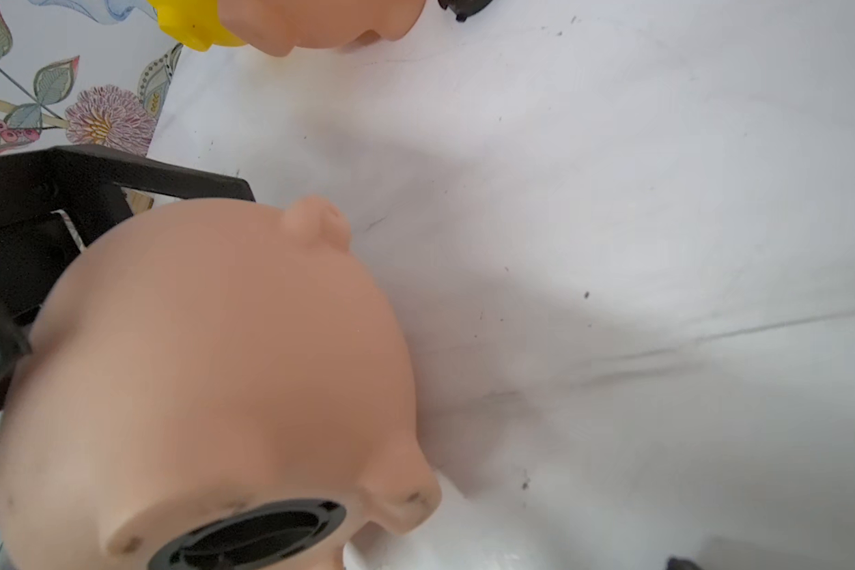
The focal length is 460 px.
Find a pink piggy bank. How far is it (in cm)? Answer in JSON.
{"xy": [207, 423], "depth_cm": 8.7}
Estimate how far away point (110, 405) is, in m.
0.086
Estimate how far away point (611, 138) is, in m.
0.129
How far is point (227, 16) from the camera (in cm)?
18.6
